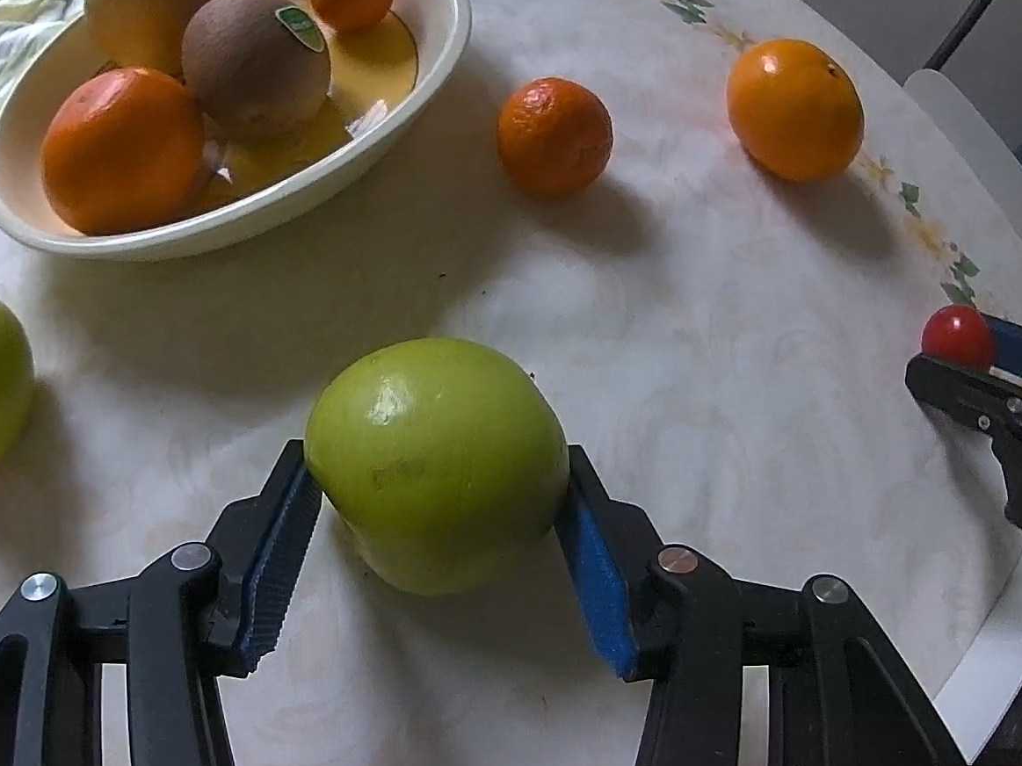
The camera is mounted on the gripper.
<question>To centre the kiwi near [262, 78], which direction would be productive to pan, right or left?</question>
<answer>left</answer>
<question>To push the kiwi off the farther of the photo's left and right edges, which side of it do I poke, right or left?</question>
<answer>left</answer>
